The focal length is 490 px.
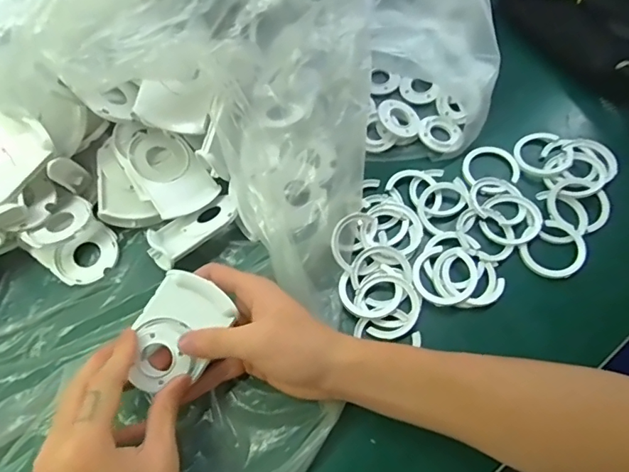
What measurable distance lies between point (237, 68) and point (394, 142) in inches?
6.54

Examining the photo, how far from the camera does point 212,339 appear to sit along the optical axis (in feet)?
1.049

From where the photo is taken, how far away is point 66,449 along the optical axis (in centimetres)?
26.3

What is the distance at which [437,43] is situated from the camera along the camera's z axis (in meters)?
0.454

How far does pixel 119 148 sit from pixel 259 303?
0.207m

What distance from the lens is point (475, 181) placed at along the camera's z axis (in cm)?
44.7

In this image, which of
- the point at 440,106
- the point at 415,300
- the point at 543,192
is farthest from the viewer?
the point at 440,106

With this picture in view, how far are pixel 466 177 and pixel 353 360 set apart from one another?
22.5 centimetres

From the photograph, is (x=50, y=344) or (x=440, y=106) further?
(x=440, y=106)

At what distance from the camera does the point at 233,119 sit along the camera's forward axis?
0.389 meters

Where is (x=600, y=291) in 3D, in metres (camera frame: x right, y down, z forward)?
(0.247, 0.048, 0.419)

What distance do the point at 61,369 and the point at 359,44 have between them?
36.2cm

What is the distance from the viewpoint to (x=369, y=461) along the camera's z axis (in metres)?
0.345

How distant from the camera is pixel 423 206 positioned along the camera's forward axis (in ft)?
1.422

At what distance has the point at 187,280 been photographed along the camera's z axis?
33.8 cm

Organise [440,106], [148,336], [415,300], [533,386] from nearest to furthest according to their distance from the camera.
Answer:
[533,386], [148,336], [415,300], [440,106]

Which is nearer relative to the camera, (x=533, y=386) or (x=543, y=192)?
(x=533, y=386)

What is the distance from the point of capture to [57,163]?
399mm

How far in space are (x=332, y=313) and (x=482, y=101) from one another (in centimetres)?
24.5

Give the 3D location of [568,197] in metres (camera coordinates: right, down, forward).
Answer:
(0.228, -0.035, 0.434)

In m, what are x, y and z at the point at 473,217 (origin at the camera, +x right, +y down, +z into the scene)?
(0.140, -0.016, 0.425)

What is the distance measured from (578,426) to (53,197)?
16.68 inches

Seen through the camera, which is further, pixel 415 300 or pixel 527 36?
pixel 527 36
